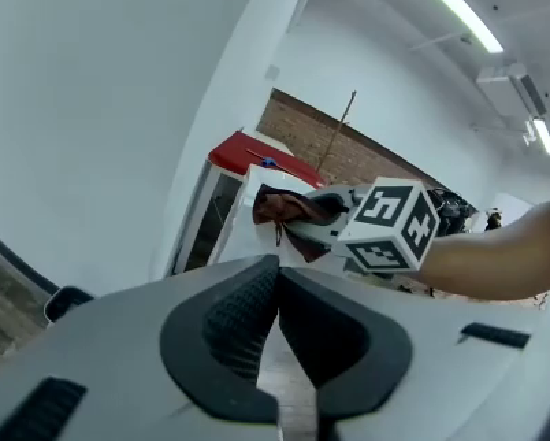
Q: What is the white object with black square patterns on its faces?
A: A fiducial marker cube
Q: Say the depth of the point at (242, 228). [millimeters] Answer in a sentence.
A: The distance from the camera to the point at (242, 228) is 372 millimeters.
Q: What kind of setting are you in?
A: An indoor room with white walls
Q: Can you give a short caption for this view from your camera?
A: Arm with a marker cube near a dark cloth
